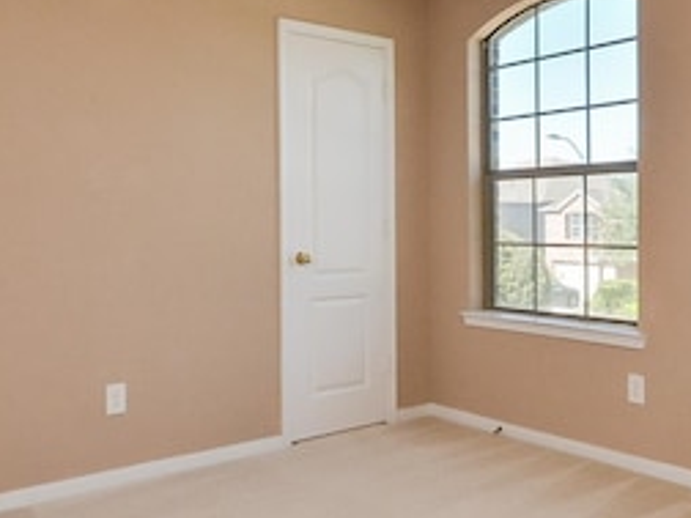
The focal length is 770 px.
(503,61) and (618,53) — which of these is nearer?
(618,53)

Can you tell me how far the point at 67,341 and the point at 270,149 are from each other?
1326 mm

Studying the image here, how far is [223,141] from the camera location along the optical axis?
12.3 feet

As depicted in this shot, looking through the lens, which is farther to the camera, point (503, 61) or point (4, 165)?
point (503, 61)

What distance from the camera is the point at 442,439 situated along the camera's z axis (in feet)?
13.2

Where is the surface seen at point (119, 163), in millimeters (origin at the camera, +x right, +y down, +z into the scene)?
(-992, -431, 3453)

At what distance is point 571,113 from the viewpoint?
3.82m

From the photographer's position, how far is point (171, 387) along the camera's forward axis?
3.62 meters

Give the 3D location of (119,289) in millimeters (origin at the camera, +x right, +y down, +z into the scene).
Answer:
(-992, 128, 3472)

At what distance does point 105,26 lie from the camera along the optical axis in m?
3.39

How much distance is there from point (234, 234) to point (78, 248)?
75 cm

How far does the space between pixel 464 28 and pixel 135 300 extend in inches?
91.3

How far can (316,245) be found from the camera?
13.4 feet

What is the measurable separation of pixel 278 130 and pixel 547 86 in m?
1.43

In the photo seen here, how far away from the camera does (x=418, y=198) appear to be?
14.9 feet

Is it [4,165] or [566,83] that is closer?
[4,165]

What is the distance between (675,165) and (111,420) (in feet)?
8.92

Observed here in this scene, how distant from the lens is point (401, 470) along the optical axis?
11.7 ft

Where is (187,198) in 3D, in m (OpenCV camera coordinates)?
(-0.73, -0.29, 3.66)

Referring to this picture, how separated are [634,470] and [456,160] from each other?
1.91m

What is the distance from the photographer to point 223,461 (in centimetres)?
375
